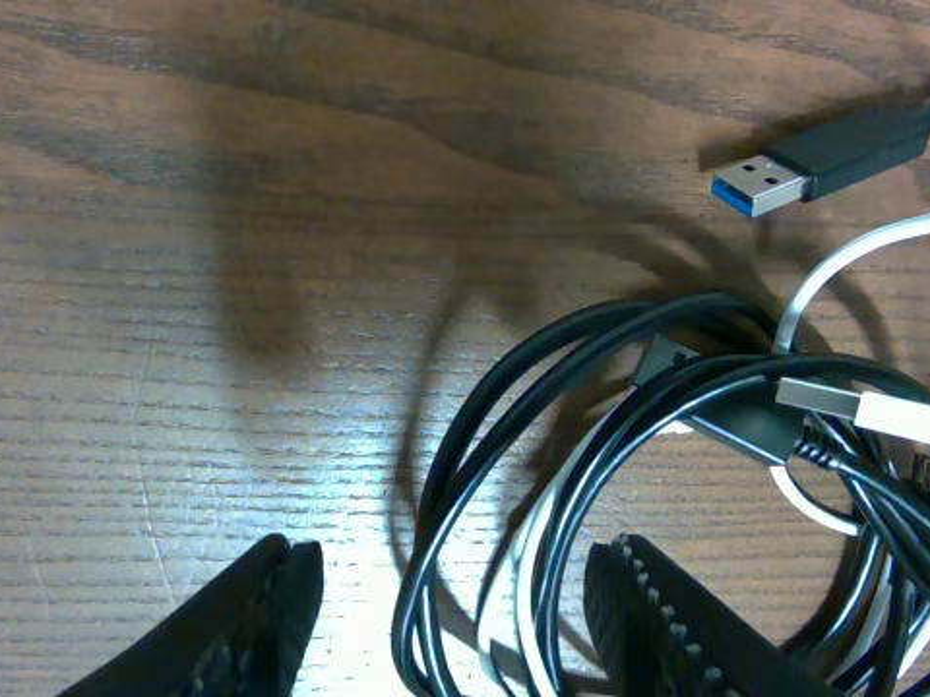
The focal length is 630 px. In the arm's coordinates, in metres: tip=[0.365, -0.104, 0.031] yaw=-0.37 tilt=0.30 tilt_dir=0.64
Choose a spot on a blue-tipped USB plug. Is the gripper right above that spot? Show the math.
Blue-tipped USB plug: pixel (762, 188)
Where the gripper would land: (431, 504)
Offset right in the picture ≈ 0.062 m
Offset up in the picture ≈ 0.058 m
Picture right, in the arm's axes = (cos(yaw), sin(yaw)) = (cos(-0.37), sin(-0.37)) = (0.932, -0.362)
Picture up, in the arm's axes = (-sin(yaw), cos(yaw)) = (0.362, 0.932)
Move = offset right · picture right + offset up · picture up = 0.062 · (0.932, -0.362) + 0.058 · (0.362, 0.932) = (0.079, 0.032) m
New position = tip + move = (0.365, -0.104) + (0.079, 0.032) = (0.444, -0.072) m
Distance to move = √(0.079² + 0.032²) = 0.085 m
Lined up (within 0.02 m)? 0.085 ≥ 0.02, so no
